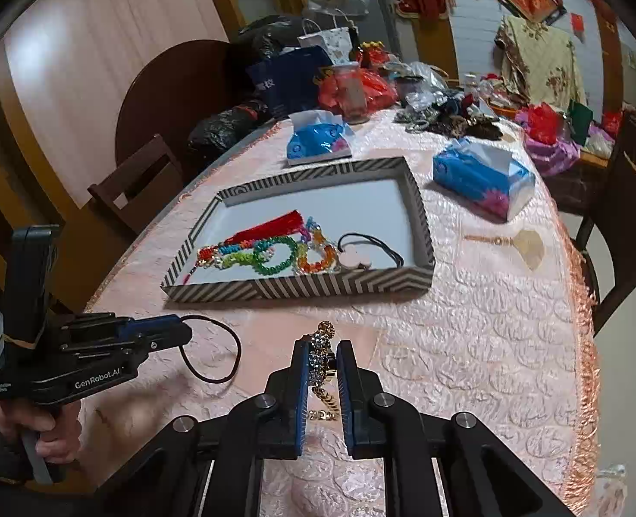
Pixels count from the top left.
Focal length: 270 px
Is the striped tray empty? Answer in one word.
No
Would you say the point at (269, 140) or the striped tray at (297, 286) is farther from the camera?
I'd go with the point at (269, 140).
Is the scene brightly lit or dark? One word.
Bright
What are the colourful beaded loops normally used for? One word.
Adornment
